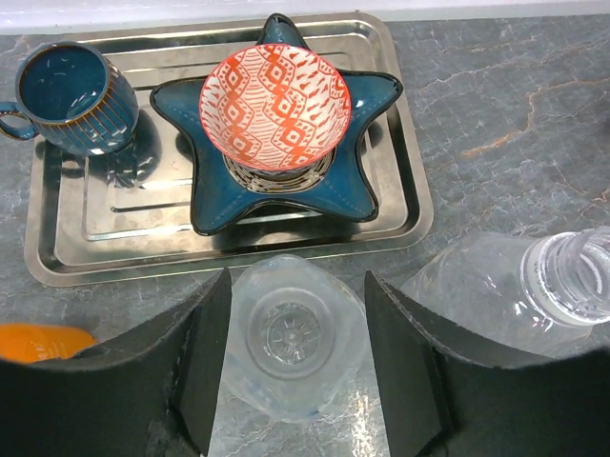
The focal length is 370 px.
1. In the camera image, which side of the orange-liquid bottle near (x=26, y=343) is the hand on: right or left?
right
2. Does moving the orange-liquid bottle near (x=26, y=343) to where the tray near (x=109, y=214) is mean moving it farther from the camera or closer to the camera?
farther
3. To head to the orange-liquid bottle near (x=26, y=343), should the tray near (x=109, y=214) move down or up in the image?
down
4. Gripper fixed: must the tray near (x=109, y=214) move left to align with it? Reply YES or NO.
NO
